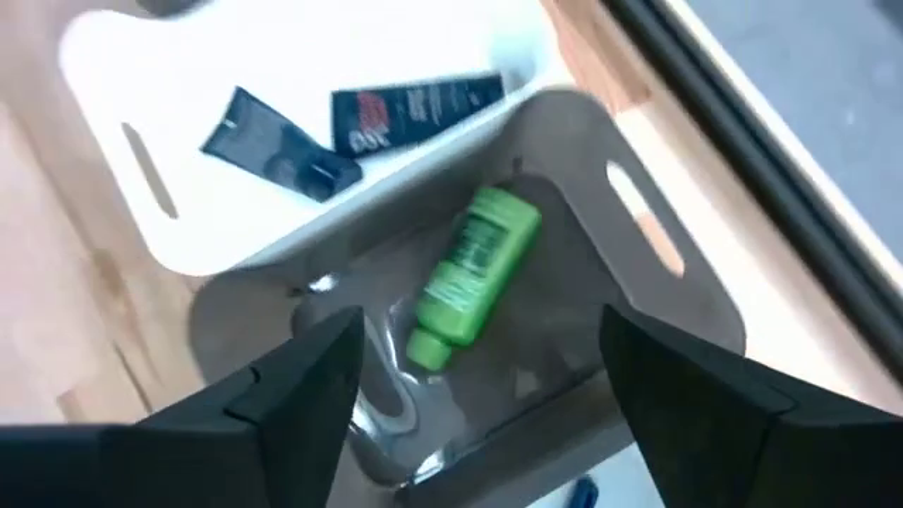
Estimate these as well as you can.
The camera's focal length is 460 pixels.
How wide is the green tube seen at (473, 275), for grasping purposes? [mm]
Answer: Approximately 35 millimeters
Work out how long the green tube seen at (473, 275) is. [mm]
Answer: Approximately 103 millimeters
